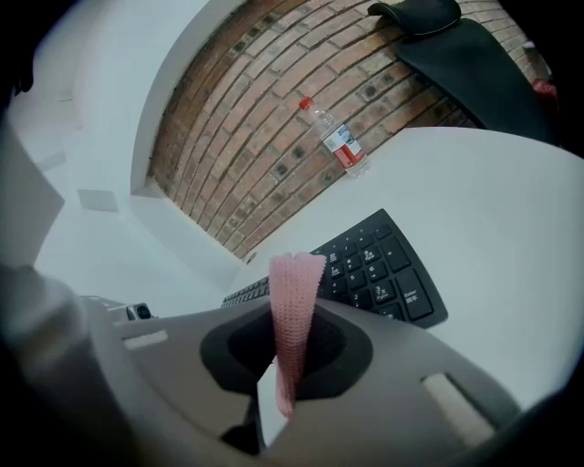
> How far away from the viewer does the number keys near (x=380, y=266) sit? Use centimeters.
10.2
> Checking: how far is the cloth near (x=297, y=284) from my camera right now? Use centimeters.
7.2
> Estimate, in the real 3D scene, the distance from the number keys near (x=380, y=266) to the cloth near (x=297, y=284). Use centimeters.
7.6
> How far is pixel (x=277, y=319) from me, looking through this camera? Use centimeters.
7.7
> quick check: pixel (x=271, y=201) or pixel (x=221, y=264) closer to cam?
pixel (x=271, y=201)
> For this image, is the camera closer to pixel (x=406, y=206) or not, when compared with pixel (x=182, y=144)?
yep
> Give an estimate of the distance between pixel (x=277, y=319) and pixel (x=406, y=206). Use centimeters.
19.4
